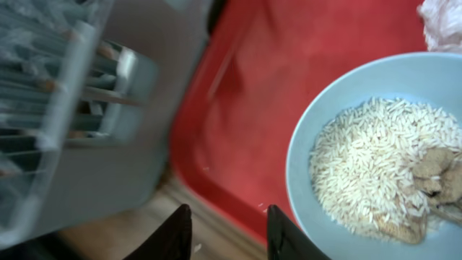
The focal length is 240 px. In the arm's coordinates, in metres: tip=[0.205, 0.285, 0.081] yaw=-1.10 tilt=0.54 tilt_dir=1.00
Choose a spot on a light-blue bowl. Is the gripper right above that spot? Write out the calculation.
Light-blue bowl: at (419, 76)
Where the gripper would land: (263, 178)
Error right in the image ≈ 0.090 m
Error up in the image ≈ 0.064 m
Image right, in the arm's axes = (cos(yaw), sin(yaw)) = (cos(-1.10), sin(-1.10)) = (0.454, -0.891)
Image up, in the arm's axes = (-sin(yaw), cos(yaw)) = (0.891, 0.454)
Move = error right · image right + error up · image up = 0.090 · (0.454, -0.891) + 0.064 · (0.891, 0.454) = (0.098, -0.051) m
Target = tip + move = (0.205, 0.285) + (0.098, -0.051) = (0.303, 0.234) m
Length of the move = √(0.098² + (-0.051)²) = 0.110 m
Lined up (within 0.02 m)? 0.110 ≥ 0.02, so no
